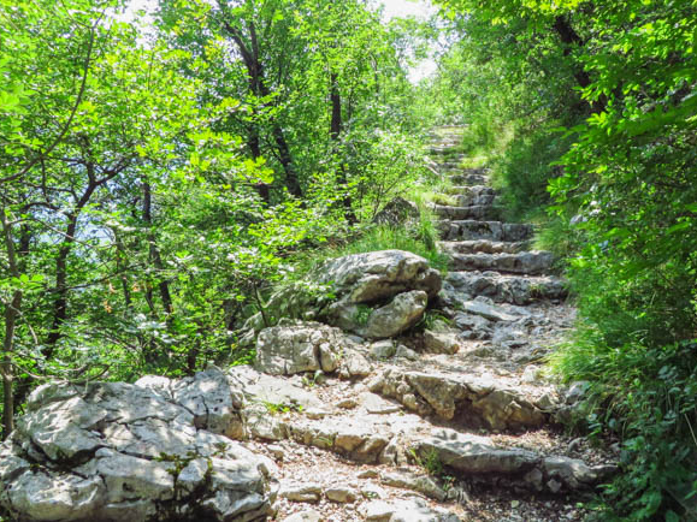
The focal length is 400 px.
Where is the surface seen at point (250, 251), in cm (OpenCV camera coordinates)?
(-88, -8, 373)

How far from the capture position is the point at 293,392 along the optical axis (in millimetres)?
4512

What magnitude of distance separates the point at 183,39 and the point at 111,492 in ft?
29.5

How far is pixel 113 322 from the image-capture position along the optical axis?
3482mm

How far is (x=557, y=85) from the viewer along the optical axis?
932cm

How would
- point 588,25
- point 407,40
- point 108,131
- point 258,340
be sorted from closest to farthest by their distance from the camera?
point 108,131 < point 258,340 < point 588,25 < point 407,40

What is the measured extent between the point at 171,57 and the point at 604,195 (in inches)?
197

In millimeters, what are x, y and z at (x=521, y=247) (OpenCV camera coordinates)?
(4063, -324, 9215)

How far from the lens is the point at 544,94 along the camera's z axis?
34.8ft

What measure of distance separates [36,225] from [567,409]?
233 inches

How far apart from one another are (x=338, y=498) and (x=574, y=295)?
579 cm

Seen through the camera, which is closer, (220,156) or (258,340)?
(220,156)

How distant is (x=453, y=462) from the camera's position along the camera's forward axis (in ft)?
11.2

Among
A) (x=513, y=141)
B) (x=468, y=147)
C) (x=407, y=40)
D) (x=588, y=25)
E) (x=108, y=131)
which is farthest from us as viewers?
(x=407, y=40)

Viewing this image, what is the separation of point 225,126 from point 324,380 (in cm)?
646

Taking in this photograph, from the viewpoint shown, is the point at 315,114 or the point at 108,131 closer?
the point at 108,131

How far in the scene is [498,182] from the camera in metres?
12.2

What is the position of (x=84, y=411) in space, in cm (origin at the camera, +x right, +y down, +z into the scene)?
(-177, 102, 282)

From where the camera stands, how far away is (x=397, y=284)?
6302mm

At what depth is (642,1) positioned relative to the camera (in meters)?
2.13

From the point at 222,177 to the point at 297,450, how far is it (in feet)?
9.04

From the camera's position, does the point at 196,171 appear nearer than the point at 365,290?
Yes

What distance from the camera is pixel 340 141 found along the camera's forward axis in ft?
29.5
